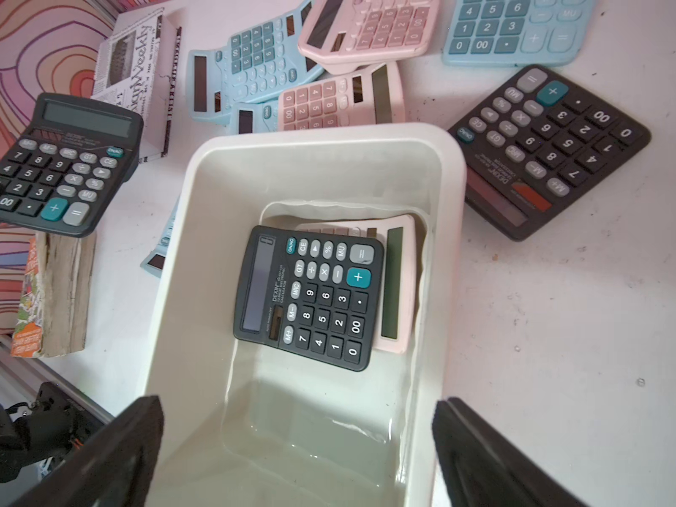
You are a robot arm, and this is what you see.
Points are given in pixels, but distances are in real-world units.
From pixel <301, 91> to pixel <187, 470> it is 40.6 cm.
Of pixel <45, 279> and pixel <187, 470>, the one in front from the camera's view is pixel <187, 470>.
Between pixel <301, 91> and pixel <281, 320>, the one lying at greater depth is pixel <301, 91>.
